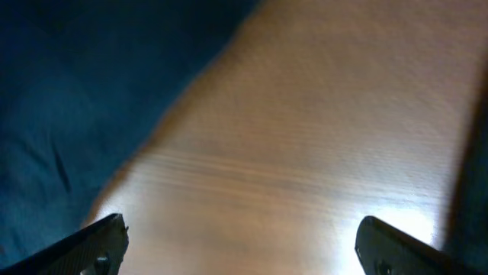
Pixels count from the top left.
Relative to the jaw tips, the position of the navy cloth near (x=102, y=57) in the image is higher.
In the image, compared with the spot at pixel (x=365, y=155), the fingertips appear lower.
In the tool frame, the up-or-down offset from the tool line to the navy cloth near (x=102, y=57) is 4 cm up.
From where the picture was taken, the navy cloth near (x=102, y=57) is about 22 cm away.
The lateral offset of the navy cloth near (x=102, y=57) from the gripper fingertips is 12 cm left.
